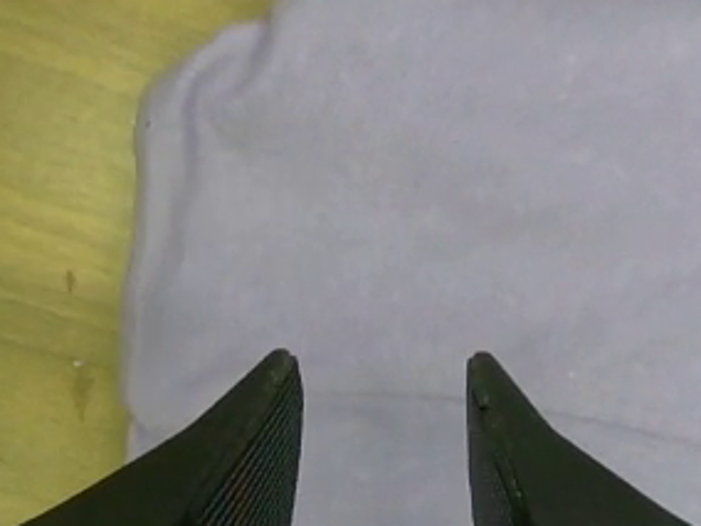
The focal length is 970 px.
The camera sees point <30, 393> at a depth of 0.240 meters.
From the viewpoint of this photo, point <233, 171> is 0.243 meters away.
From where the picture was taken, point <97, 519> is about 0.086 meters away.
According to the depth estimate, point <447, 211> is 0.249 meters from the camera.
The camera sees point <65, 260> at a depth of 0.241 meters.
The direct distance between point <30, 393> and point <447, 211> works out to 0.113 meters.
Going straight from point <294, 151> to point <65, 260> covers 0.062 meters.
